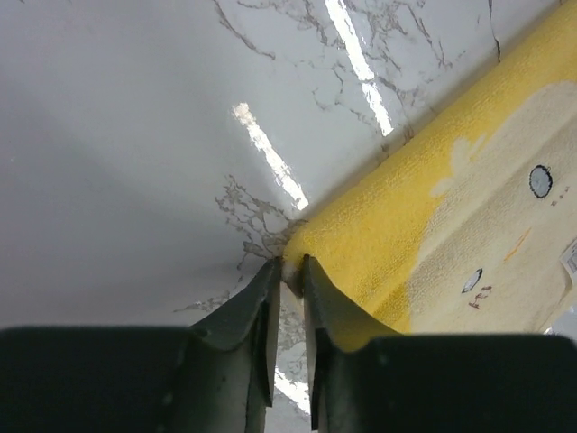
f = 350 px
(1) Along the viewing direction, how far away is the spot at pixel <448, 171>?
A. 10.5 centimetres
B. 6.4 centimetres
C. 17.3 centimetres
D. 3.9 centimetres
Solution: C
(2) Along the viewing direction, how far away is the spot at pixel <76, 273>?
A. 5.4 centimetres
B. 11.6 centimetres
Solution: B
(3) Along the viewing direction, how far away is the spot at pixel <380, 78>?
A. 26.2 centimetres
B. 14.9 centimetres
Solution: B
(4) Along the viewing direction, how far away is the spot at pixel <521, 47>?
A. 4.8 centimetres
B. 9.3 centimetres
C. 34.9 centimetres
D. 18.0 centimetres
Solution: D
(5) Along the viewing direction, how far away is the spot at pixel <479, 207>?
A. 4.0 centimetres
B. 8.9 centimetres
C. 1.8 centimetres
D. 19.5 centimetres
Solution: D
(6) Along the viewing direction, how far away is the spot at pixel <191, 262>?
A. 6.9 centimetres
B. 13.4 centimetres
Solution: B
